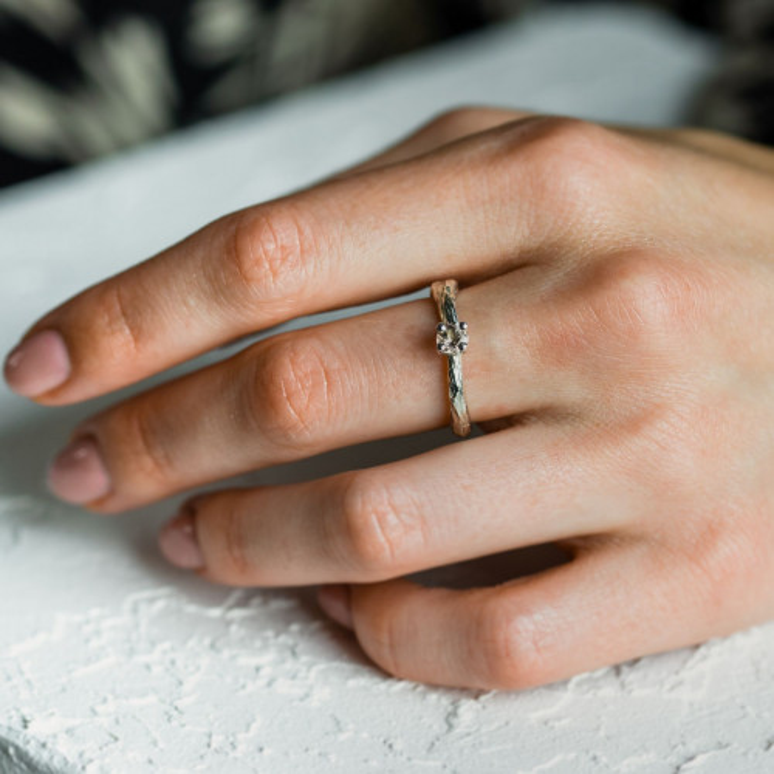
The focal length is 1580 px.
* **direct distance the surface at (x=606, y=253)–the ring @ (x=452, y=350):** 2.5 cm
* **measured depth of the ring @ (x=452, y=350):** 19.7 cm
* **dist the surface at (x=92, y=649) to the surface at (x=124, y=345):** 3.9 cm
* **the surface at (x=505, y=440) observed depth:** 19.7 cm
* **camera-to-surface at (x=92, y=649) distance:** 19.8 cm
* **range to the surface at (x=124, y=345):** 20.5 cm
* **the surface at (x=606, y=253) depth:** 20.5 cm
